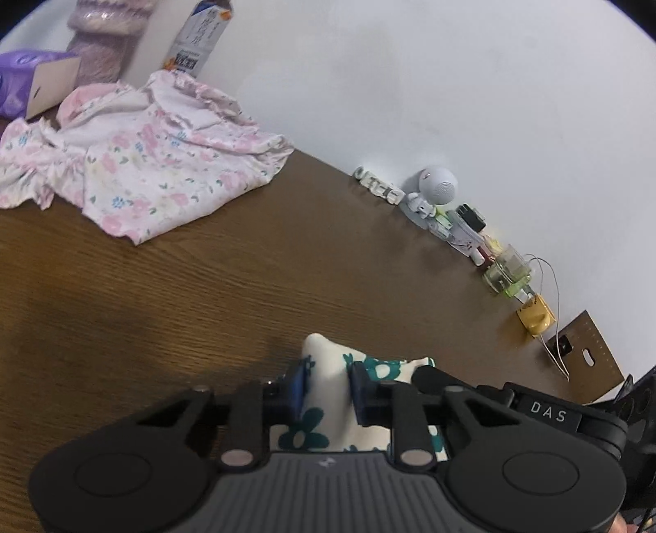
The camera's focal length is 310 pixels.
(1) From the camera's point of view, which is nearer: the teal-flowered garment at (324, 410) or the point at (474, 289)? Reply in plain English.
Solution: The teal-flowered garment at (324, 410) is in front.
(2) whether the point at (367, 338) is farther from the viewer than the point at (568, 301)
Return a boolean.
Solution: false
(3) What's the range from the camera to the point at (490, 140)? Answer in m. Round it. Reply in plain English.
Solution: The depth is 0.55 m.
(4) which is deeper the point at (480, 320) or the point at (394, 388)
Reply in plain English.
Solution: I'd go with the point at (480, 320).
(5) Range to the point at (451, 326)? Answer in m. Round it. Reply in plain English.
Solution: It's about 0.37 m away.
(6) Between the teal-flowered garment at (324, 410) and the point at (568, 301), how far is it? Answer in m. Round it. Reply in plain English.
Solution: ~1.52 m
